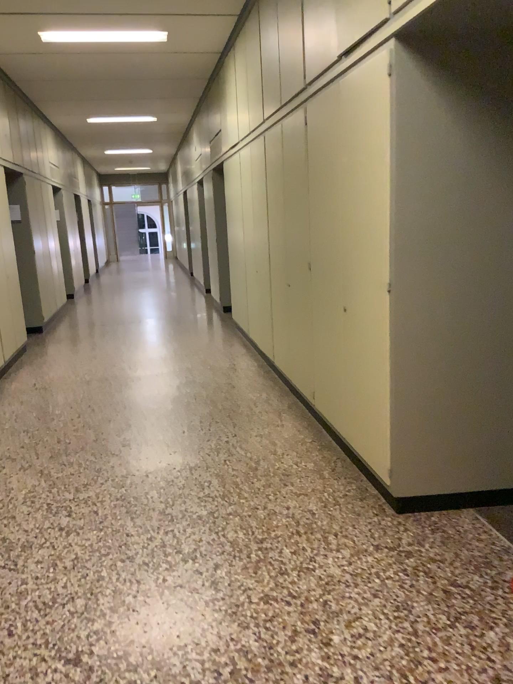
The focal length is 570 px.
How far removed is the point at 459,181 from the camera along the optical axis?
99.5 inches

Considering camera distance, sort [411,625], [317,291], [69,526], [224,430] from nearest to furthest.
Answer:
[411,625], [69,526], [317,291], [224,430]

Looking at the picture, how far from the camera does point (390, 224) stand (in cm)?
254

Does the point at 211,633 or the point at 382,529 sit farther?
the point at 382,529

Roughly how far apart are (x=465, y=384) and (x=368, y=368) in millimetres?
468

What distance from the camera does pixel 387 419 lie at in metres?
2.73

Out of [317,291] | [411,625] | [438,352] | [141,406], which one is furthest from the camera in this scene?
[141,406]

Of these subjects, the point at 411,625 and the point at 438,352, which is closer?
the point at 411,625

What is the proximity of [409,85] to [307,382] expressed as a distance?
89.9 inches

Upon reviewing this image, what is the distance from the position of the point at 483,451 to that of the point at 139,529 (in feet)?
5.74

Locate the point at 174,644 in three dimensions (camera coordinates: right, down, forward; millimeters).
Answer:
(-298, 1128, 2082)

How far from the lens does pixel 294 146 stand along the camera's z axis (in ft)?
12.9

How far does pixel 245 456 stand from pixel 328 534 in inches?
40.0

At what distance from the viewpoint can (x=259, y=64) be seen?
4684 mm

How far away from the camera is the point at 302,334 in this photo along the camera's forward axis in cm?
421

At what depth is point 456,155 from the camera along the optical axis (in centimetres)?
251

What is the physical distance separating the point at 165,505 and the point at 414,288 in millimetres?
1727

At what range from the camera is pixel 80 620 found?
7.31 ft

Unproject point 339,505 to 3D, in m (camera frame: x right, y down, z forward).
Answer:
(0.44, 0.89, 2.99)

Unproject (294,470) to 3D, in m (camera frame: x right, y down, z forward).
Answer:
(0.23, 0.81, 3.42)

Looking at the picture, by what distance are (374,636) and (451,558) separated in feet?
2.00

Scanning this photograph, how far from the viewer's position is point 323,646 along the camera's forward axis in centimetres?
203

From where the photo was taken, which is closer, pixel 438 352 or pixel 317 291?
pixel 438 352
